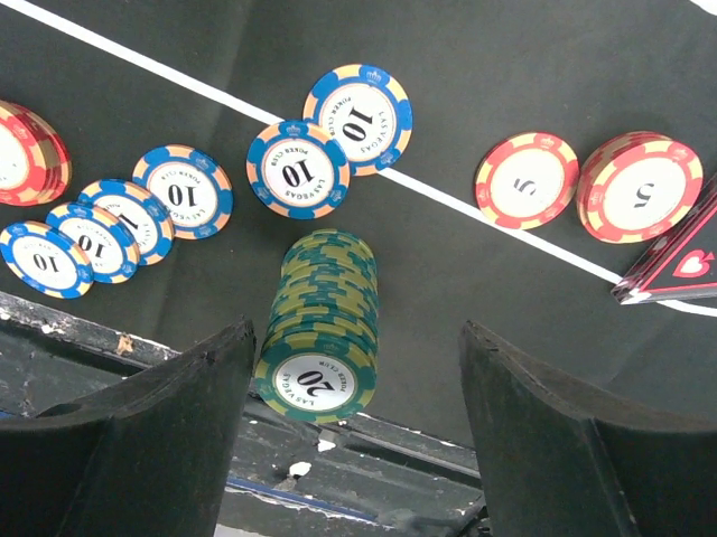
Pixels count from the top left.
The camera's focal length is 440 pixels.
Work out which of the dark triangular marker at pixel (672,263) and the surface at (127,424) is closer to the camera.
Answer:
surface at (127,424)
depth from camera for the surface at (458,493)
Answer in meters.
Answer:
0.301
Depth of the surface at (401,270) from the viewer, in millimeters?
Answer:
198
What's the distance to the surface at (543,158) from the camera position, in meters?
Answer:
0.166
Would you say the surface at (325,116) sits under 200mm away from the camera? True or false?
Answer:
true
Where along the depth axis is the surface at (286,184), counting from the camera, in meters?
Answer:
0.172
